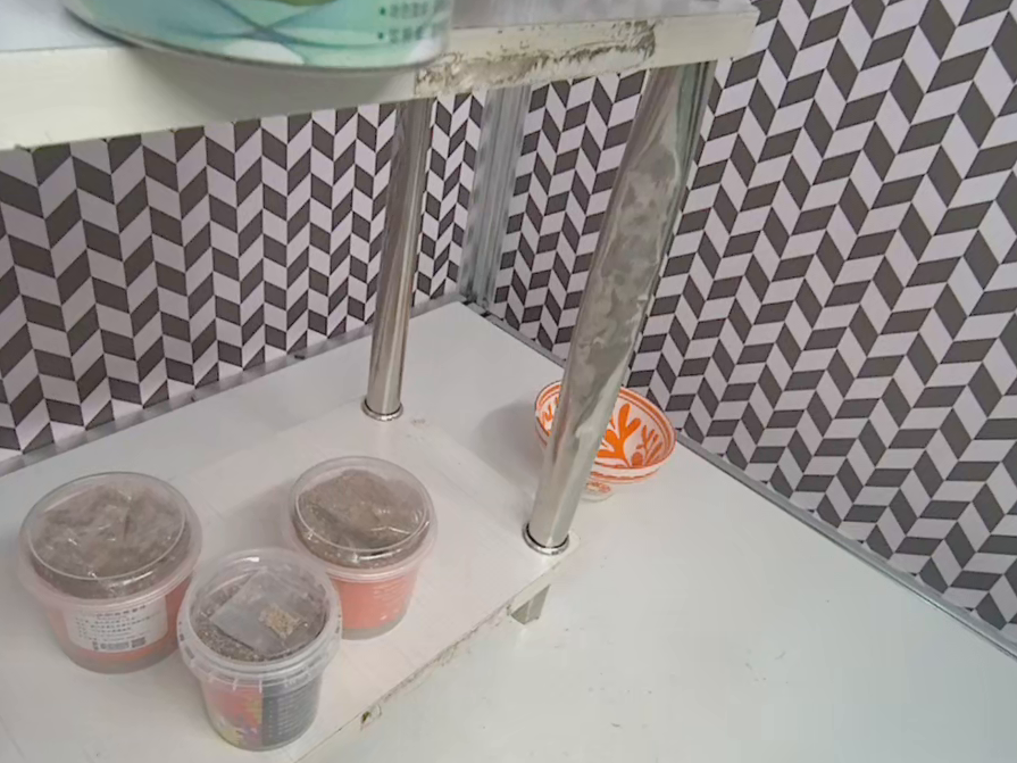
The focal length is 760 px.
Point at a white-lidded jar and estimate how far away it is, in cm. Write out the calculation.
Location: (259, 618)
Edges: (180, 621), (325, 668)
Size in pixels = √((325 − 180)² + (668 − 621)²) = 152 px
True size ≈ 6.5 cm
Depth = focal length × true size ÷ size in pixels = 760 × 6.5 ÷ 152 = 32.5 cm
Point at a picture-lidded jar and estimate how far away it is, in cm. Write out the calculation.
Location: (115, 532)
Edges: (21, 571), (192, 571)
Size in pixels = 192 − 21 = 171 px
True size ≈ 7.3 cm
Depth = focal length × true size ÷ size in pixels = 760 × 7.3 ÷ 171 = 32.4 cm
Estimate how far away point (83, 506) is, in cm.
35.8
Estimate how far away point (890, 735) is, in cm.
49.7
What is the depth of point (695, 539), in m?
0.606
